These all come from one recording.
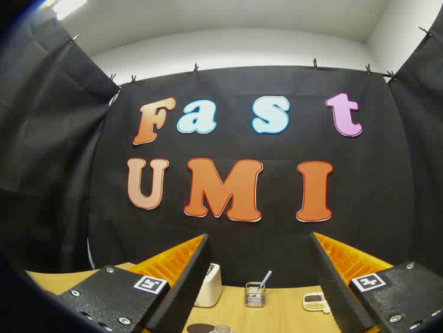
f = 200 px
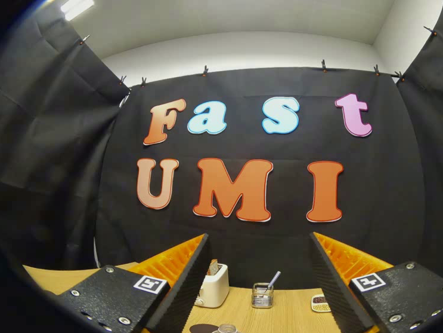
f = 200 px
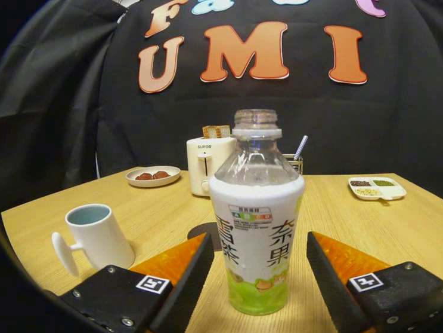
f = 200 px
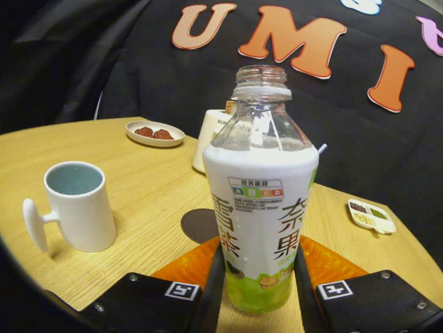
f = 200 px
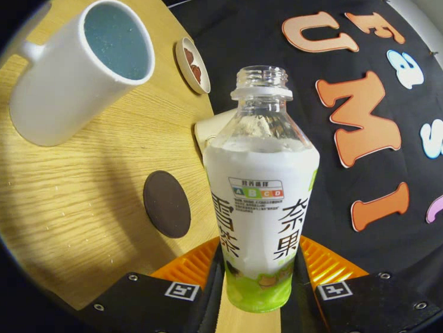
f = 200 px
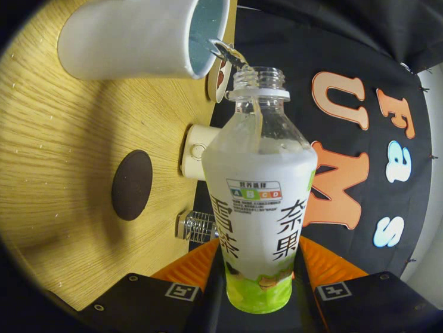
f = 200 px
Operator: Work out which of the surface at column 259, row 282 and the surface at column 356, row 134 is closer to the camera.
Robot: surface at column 259, row 282
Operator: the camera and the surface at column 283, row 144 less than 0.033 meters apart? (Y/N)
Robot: N.
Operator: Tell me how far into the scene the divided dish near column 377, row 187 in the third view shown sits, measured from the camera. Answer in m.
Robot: 0.410
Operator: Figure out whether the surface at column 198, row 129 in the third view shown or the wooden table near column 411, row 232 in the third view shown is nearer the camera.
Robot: wooden table near column 411, row 232 in the third view shown
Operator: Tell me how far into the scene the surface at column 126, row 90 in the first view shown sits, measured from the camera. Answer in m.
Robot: 1.176
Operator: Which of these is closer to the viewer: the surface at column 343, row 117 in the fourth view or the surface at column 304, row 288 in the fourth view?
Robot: surface at column 304, row 288 in the fourth view
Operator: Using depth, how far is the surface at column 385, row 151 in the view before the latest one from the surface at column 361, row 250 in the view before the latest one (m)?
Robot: 0.456
